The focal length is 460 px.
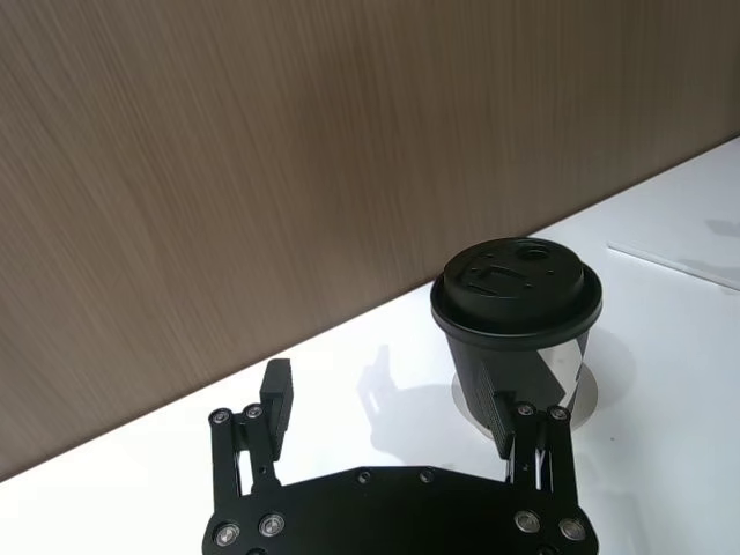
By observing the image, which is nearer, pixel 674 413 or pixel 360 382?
pixel 674 413

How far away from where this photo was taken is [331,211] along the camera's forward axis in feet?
1.240

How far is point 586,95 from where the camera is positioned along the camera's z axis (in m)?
0.458

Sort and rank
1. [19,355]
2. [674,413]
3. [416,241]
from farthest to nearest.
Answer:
[416,241], [19,355], [674,413]

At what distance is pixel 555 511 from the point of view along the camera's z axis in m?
0.109

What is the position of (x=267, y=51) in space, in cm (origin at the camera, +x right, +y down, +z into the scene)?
(-6.9, -15.6, 30.8)

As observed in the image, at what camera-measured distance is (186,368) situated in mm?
374

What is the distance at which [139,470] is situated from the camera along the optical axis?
292mm

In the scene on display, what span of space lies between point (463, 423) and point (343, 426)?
0.078 meters

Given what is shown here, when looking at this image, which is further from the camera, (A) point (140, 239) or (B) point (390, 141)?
(B) point (390, 141)

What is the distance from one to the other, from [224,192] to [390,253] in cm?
15.9

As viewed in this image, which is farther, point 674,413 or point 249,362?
point 249,362

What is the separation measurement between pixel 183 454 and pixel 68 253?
15.5cm

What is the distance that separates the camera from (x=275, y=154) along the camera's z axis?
0.339m

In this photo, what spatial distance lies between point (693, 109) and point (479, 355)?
0.522 m

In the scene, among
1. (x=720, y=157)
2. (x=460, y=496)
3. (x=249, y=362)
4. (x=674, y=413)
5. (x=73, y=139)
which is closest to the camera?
(x=460, y=496)

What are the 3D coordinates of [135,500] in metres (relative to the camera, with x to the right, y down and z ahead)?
(-0.140, 0.132, 0.270)

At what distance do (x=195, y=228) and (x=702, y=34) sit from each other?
573mm

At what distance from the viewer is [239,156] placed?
1.074 feet

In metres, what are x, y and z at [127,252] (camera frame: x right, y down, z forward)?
(-0.170, -0.019, 0.319)

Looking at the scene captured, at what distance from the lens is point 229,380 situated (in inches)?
14.64

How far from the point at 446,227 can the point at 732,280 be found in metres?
0.229

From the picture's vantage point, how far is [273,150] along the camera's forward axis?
0.337m
